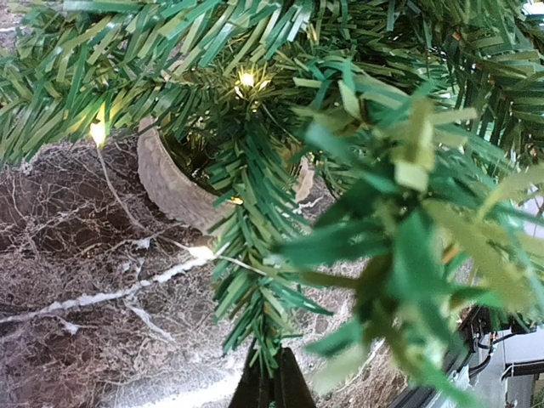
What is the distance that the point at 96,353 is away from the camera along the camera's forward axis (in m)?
0.14

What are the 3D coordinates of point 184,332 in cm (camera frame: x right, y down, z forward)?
(-5.1, 8.2, 17.1)

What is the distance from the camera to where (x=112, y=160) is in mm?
178

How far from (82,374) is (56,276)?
59 millimetres

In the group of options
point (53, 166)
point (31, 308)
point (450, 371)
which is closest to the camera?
point (31, 308)

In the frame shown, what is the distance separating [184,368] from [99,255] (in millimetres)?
89

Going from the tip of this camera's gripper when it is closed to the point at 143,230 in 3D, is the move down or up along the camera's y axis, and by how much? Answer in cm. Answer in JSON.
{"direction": "up", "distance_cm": 3.7}

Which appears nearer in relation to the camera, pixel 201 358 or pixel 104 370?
pixel 104 370

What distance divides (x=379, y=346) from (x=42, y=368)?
295 mm

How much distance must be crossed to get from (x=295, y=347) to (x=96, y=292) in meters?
0.15

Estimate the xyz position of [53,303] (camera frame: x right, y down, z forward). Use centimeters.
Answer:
(-12.1, 5.6, 13.1)

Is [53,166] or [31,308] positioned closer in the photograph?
[31,308]

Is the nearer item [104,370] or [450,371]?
[104,370]

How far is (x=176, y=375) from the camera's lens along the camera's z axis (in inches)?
6.18

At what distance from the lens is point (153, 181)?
0.18m

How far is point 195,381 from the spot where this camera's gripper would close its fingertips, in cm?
10.4

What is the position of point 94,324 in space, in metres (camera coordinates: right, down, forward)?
(-0.099, 0.070, 0.141)

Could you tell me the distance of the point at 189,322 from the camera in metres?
0.17

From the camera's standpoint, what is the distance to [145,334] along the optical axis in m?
0.16

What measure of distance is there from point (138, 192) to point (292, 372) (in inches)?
6.06

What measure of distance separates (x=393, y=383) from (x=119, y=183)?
33.2cm

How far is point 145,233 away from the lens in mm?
178

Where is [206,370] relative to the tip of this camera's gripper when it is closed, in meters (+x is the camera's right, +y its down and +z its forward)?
(-0.041, 0.055, 0.077)

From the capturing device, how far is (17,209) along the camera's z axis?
0.13 metres

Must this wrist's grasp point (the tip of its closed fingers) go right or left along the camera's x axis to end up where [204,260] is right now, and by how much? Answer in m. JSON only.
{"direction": "left", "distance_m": 0.044}

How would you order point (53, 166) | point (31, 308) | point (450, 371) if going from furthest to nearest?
point (450, 371) > point (53, 166) > point (31, 308)

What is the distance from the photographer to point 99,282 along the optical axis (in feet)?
0.49
